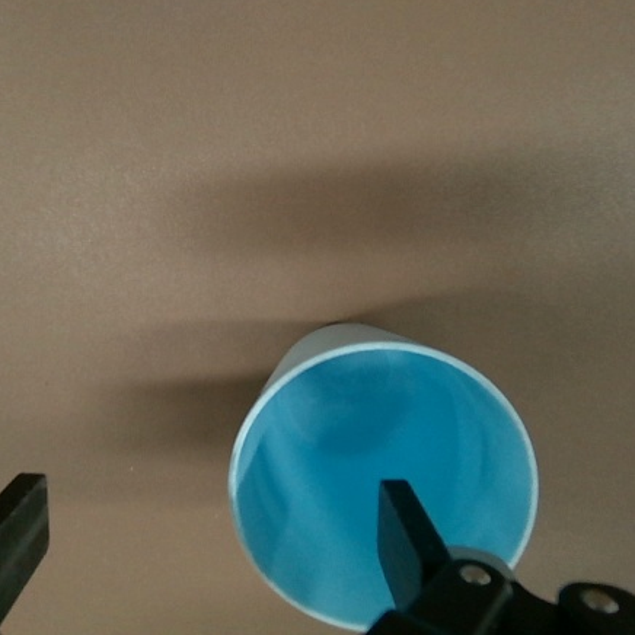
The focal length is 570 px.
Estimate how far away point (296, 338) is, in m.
0.22
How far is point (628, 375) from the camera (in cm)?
21.2
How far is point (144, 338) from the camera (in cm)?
22.1
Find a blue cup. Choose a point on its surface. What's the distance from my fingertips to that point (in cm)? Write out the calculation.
Where the fingertips would meet: at (213, 505), depth ≈ 16.4 cm
Blue cup: at (363, 405), depth ≈ 21.7 cm
Forward = object depth - fingertip depth = 21.7 - 16.4 = 5.3 cm
Right of the fingertips ≈ 5.4 cm
Down from the fingertips ≈ -1.8 cm
Straight-line distance = sqrt(forward^2 + right^2 + down^2) = sqrt(5.3^2 + 5.4^2 + (-1.8)^2) = 7.8 cm
